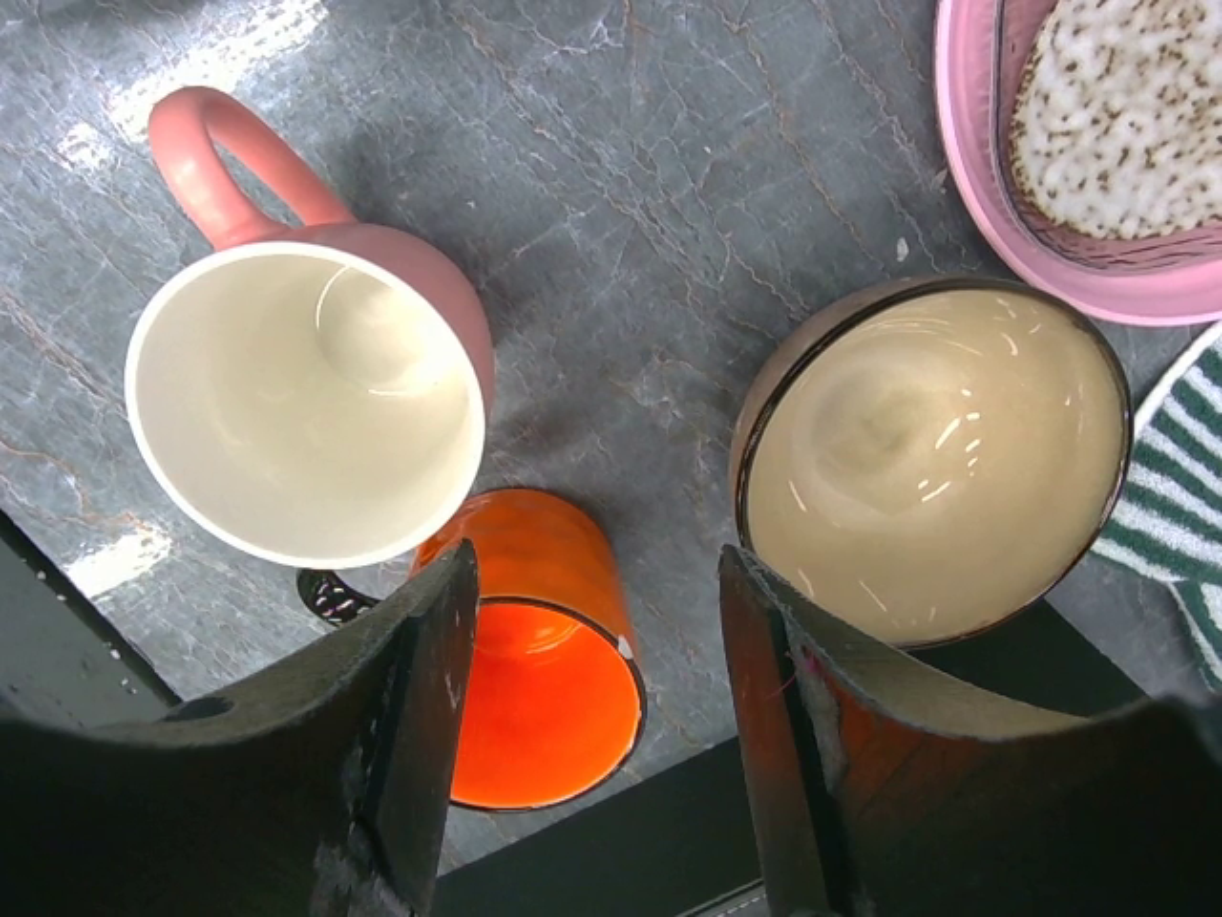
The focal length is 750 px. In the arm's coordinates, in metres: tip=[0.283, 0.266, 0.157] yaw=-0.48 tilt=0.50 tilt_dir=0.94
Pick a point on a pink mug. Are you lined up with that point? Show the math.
Pink mug: pixel (308, 386)
Going straight down, the gripper lands at: (569, 376)
Offset right in the image ≈ -0.089 m
Offset up in the image ≈ 0.006 m
Image right, in the arm's axes = (cos(yaw), sin(yaw)) = (cos(-0.48), sin(-0.48)) = (0.887, -0.462)
Image up, in the arm's axes = (-sin(yaw), cos(yaw)) = (0.462, 0.887)
Move = offset right * image right + offset up * image up = -0.089 * (0.887, -0.462) + 0.006 * (0.462, 0.887) = (-0.076, 0.046) m
Target = tip + move = (0.283, 0.266) + (-0.076, 0.046) = (0.207, 0.312) m
Length of the move = sqrt((-0.076)^2 + 0.046^2) = 0.089 m
Lined up (within 0.02 m)? 0.089 >= 0.02, so no
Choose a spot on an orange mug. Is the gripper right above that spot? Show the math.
Orange mug: pixel (554, 715)
Going straight down, the gripper lands at: (569, 376)
Offset right in the image ≈ -0.011 m
Offset up in the image ≈ -0.118 m
Image right, in the arm's axes = (cos(yaw), sin(yaw)) = (cos(-0.48), sin(-0.48)) = (0.887, -0.462)
Image up, in the arm's axes = (-sin(yaw), cos(yaw)) = (0.462, 0.887)
Move = offset right * image right + offset up * image up = -0.011 * (0.887, -0.462) + (-0.118) * (0.462, 0.887) = (-0.064, -0.100) m
Target = tip + move = (0.283, 0.266) + (-0.064, -0.100) = (0.219, 0.166) m
Length of the move = sqrt((-0.064)^2 + (-0.100)^2) = 0.119 m
Lined up (within 0.02 m)? 0.119 >= 0.02, so no
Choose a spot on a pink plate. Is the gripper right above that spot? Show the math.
Pink plate: pixel (1156, 281)
Going straight down, the gripper lands at: (569, 376)
Offset right in the image ≈ 0.207 m
Offset up in the image ≈ 0.036 m
Image right, in the arm's axes = (cos(yaw), sin(yaw)) = (cos(-0.48), sin(-0.48)) = (0.887, -0.462)
Image up, in the arm's axes = (-sin(yaw), cos(yaw)) = (0.462, 0.887)
Move = offset right * image right + offset up * image up = 0.207 * (0.887, -0.462) + 0.036 * (0.462, 0.887) = (0.200, -0.064) m
Target = tip + move = (0.283, 0.266) + (0.200, -0.064) = (0.483, 0.202) m
Length of the move = sqrt(0.200^2 + (-0.064)^2) = 0.210 m
Lined up (within 0.02 m)? 0.210 >= 0.02, so no
